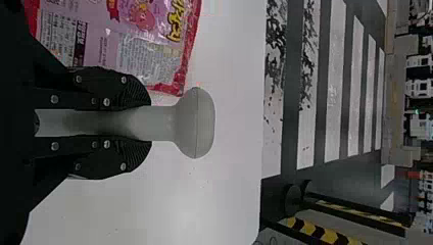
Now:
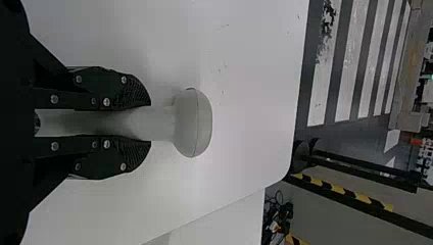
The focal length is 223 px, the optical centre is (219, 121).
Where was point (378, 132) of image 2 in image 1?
[371, 168]
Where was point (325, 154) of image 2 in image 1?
[317, 196]
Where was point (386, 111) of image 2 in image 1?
[376, 148]
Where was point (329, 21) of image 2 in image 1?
[308, 73]
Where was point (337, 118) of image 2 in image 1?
[327, 159]
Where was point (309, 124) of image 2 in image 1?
[299, 167]
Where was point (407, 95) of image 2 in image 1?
[395, 130]
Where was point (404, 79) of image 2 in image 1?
[390, 115]
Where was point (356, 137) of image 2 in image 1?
[349, 175]
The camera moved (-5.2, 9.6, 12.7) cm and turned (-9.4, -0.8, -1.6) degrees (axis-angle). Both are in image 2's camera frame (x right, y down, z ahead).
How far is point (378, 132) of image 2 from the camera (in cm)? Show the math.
Same point in image 1: (371, 168)
Lens distortion: small
With the camera's turn undone = (371, 168) rotated by (9.4, 0.8, 1.6) degrees = (371, 135)
Disparity in x = 371 − 378 = -7 px, too small to triangulate
Estimated depth ≈ 454.2 cm
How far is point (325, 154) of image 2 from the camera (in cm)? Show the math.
Same point in image 1: (317, 196)
Lens distortion: small
With the camera's turn undone = (317, 196) rotated by (9.4, 0.8, 1.6) degrees = (315, 160)
Disparity in x = 315 − 325 = -10 px
Pixels from centre = 315 − 219 = 96 px
Depth = (focal length × move right − pixels from centre × move ahead) ÷ disparity = (223 × (-5.2) − 96 × 12.7) ÷ (-10) = (-1159.6 − 1219.2) ÷ (-10) = -2378.8 ÷ (-10) = 237.9 cm
